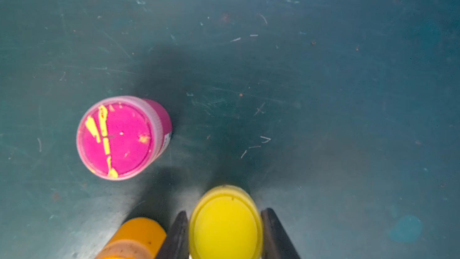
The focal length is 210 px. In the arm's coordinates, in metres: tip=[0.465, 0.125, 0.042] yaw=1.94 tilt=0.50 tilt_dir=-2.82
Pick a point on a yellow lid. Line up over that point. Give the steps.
Yellow lid: at (224, 233)
Spot straight below the gripper: (222, 225)
Gap right in the picture ~ 0.000 m
Gap up in the picture ~ 0.000 m
Picture right, in the arm's axes = (cos(yaw), sin(yaw)) = (cos(1.94), sin(1.94)) = (-0.361, 0.933)
Picture up, in the arm's axes = (-sin(yaw), cos(yaw)) = (-0.933, -0.361)
Move = gap right * picture right + gap up * picture up = 0.000 * (-0.361, 0.933) + 0.000 * (-0.933, -0.361) = (0.000, 0.000) m
Target = tip + move = (0.465, 0.125) + (0.000, 0.000) = (0.465, 0.125) m
Length of the move = sqrt(0.000**2 + 0.000**2) = 0.000 m
Lined up already (within 0.02 m)? 0.000 < 0.02, so yes
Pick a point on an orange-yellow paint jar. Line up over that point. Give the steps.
Orange-yellow paint jar: at (123, 254)
Spot straight below the gripper: (222, 225)
Gap right in the picture ~ -0.045 m
Gap up in the picture ~ -0.011 m
Picture right, in the arm's axes = (cos(yaw), sin(yaw)) = (cos(1.94), sin(1.94)) = (-0.361, 0.933)
Picture up, in the arm's axes = (-sin(yaw), cos(yaw)) = (-0.933, -0.361)
Move = gap right * picture right + gap up * picture up = -0.045 * (-0.361, 0.933) + (-0.011) * (-0.933, -0.361) = (0.027, -0.038) m
Target = tip + move = (0.465, 0.125) + (0.027, -0.038) = (0.492, 0.087) m
Length of the move = sqrt(0.027**2 + (-0.038)**2) = 0.047 m
Lined up already (within 0.02 m)? 0.047 >= 0.02, so no
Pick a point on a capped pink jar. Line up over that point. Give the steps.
Capped pink jar: at (119, 138)
Spot straight below the gripper: (222, 225)
Gap right in the picture ~ -0.045 m
Gap up in the picture ~ 0.038 m
Picture right, in the arm's axes = (cos(yaw), sin(yaw)) = (cos(1.94), sin(1.94)) = (-0.361, 0.933)
Picture up, in the arm's axes = (-sin(yaw), cos(yaw)) = (-0.933, -0.361)
Move = gap right * picture right + gap up * picture up = -0.045 * (-0.361, 0.933) + 0.038 * (-0.933, -0.361) = (-0.019, -0.056) m
Target = tip + move = (0.465, 0.125) + (-0.019, -0.056) = (0.446, 0.069) m
Length of the move = sqrt((-0.019)**2 + (-0.056)**2) = 0.059 m
Lined up already (within 0.02 m)? 0.059 >= 0.02, so no
